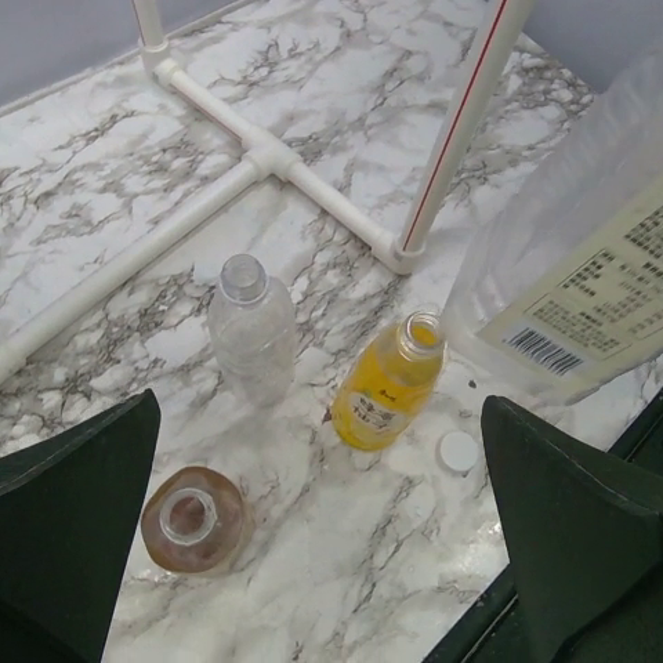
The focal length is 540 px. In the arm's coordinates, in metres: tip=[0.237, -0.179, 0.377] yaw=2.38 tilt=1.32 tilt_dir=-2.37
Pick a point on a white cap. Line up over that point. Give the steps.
White cap: pixel (457, 448)
Going straight down, the gripper lands at: (282, 535)
Gap right in the picture ≈ 0.162 m
Gap up in the picture ≈ 0.079 m
Picture right, in the arm's axes = (cos(yaw), sin(yaw)) = (cos(2.38), sin(2.38)) = (-0.724, 0.690)
Picture up, in the arm's axes = (-sin(yaw), cos(yaw)) = (-0.690, -0.724)
Move = gap right * picture right + gap up * picture up = 0.162 * (-0.724, 0.690) + 0.079 * (-0.690, -0.724) = (-0.172, 0.055) m
Target = tip + move = (0.237, -0.179) + (-0.172, 0.055) = (0.065, -0.124) m
Length of the move = sqrt((-0.172)^2 + 0.055^2) = 0.181 m
Lined up before the move (within 0.02 m)? 0.181 >= 0.02, so no
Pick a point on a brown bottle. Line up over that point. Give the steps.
Brown bottle: pixel (196, 524)
Going straight down, the gripper lands at: (282, 535)
Gap right in the picture ≈ -0.054 m
Gap up in the picture ≈ -0.010 m, after correcting for the viewing angle (in raw pixels, the point is above the landing spot)
Picture right, in the arm's axes = (cos(yaw), sin(yaw)) = (cos(2.38), sin(2.38)) = (-0.724, 0.690)
Picture up, in the arm's axes = (-sin(yaw), cos(yaw)) = (-0.690, -0.724)
Move = gap right * picture right + gap up * picture up = -0.054 * (-0.724, 0.690) + (-0.010) * (-0.690, -0.724) = (0.046, -0.030) m
Target = tip + move = (0.237, -0.179) + (0.046, -0.030) = (0.283, -0.209) m
Length of the move = sqrt(0.046^2 + (-0.030)^2) = 0.055 m
Lined up before the move (within 0.02 m)? 0.055 >= 0.02, so no
